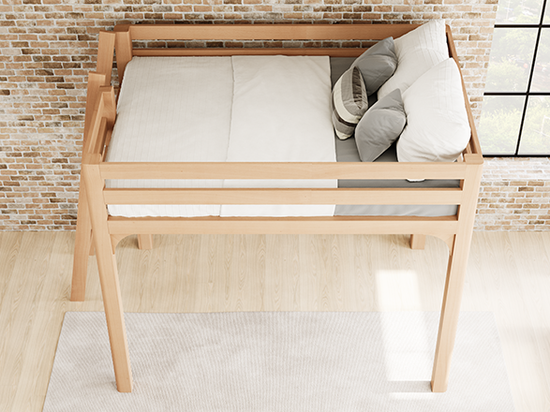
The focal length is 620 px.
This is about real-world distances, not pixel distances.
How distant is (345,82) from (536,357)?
1.80 m

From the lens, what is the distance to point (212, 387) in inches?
126

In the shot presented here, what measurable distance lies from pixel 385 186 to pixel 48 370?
2027 mm

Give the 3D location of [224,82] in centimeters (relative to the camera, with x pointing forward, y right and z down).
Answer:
(330, -27, -66)

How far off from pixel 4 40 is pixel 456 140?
8.41 feet

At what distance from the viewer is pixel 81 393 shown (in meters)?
3.18

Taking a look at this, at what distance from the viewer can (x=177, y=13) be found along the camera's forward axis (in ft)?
11.5

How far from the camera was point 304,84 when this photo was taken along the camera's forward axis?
3.27m

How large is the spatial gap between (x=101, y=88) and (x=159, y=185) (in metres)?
0.64

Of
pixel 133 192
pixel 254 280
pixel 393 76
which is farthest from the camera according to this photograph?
pixel 254 280

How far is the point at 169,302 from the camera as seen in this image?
3653mm

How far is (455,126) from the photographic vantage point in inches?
103

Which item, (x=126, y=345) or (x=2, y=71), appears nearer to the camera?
(x=126, y=345)

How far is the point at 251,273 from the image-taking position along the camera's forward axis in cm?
382

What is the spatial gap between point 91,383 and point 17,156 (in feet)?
5.11

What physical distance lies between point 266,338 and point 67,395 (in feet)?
3.51

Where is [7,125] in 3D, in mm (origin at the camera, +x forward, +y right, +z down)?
(3787, -1635, -494)

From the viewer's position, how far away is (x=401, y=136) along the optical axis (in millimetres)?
2770

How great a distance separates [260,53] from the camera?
3.57 metres

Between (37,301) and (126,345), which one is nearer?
(126,345)

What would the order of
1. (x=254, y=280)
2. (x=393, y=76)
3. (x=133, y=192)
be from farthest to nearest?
(x=254, y=280) > (x=393, y=76) > (x=133, y=192)

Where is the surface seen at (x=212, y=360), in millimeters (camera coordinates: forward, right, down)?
(3331, -337, 834)

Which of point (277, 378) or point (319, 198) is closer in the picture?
point (319, 198)
